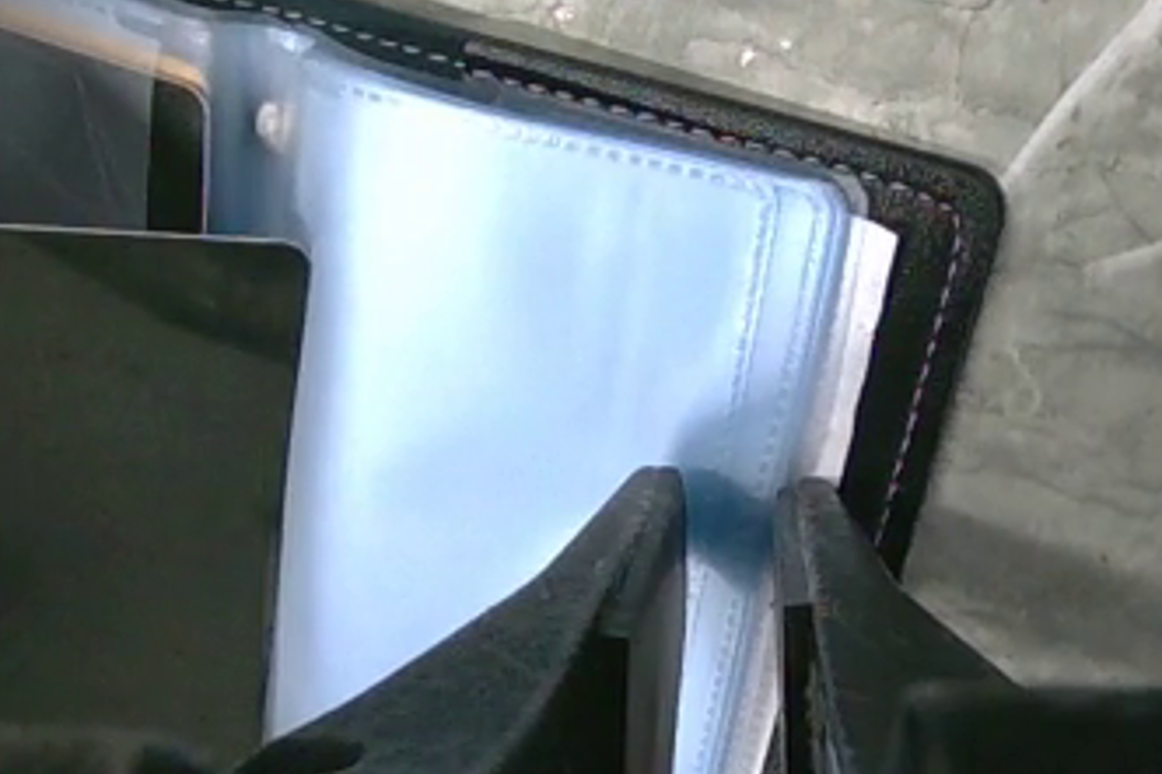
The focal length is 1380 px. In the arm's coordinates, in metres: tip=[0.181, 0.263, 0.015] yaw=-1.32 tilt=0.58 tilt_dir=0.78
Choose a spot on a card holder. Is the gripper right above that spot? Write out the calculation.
Card holder: at (936, 204)
Where the gripper would land: (757, 492)
Offset right in the image ≈ 0.017 m
Offset up in the image ≈ 0.033 m
Image right, in the arm's axes = (cos(yaw), sin(yaw)) = (cos(-1.32), sin(-1.32)) = (0.248, -0.969)
Image up, in the arm's axes = (-sin(yaw), cos(yaw)) = (0.969, 0.248)
Move = offset right * image right + offset up * image up = 0.017 * (0.248, -0.969) + 0.033 * (0.969, 0.248) = (0.036, -0.008) m
Target = tip + move = (0.181, 0.263) + (0.036, -0.008) = (0.217, 0.255) m
Distance to move = sqrt(0.036^2 + (-0.008)^2) = 0.037 m
Lined up (within 0.02 m)? 0.037 >= 0.02, so no
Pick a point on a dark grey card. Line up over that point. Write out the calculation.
Dark grey card: at (71, 397)
Where the gripper would land: (757, 492)
Offset right in the image ≈ -0.078 m
Offset up in the image ≈ 0.007 m
Image right, in the arm's axes = (cos(yaw), sin(yaw)) = (cos(-1.32), sin(-1.32)) = (0.248, -0.969)
Image up, in the arm's axes = (-sin(yaw), cos(yaw)) = (0.969, 0.248)
Move = offset right * image right + offset up * image up = -0.078 * (0.248, -0.969) + 0.007 * (0.969, 0.248) = (-0.013, 0.077) m
Target = tip + move = (0.181, 0.263) + (-0.013, 0.077) = (0.168, 0.340) m
Distance to move = sqrt((-0.013)^2 + 0.077^2) = 0.078 m
Lined up already (within 0.02 m)? 0.078 >= 0.02, so no
